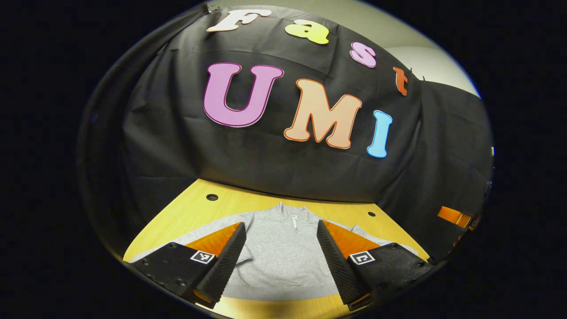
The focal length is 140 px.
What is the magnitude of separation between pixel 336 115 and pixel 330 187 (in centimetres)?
39.2

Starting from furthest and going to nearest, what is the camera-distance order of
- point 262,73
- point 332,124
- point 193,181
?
point 193,181 > point 332,124 > point 262,73

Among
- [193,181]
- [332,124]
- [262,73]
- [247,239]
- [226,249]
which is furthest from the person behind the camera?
[193,181]

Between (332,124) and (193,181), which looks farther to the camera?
(193,181)

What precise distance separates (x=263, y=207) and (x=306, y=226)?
0.663 feet

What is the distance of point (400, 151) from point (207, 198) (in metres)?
1.018

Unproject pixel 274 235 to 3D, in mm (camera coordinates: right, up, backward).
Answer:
(-30, -278, -418)

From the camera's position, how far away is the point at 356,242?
0.088m

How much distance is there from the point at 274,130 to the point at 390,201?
2.946ft

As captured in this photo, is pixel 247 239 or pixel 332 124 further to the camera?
pixel 332 124

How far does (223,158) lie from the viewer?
59.9 cm

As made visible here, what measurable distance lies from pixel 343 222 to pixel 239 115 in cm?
68.6

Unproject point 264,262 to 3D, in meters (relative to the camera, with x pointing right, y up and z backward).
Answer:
(-0.054, -0.313, -0.298)

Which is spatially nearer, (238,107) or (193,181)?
(238,107)

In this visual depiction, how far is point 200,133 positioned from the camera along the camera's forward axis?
1.786ft

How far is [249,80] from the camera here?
0.468 m

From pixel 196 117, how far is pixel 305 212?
67.2 cm

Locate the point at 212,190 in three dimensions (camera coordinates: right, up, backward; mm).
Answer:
(-333, -146, -596)

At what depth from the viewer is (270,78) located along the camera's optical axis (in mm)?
465

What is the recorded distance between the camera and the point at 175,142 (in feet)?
1.722

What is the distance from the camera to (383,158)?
2.080 ft

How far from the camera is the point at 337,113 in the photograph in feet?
1.761

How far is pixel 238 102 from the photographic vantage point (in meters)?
0.503
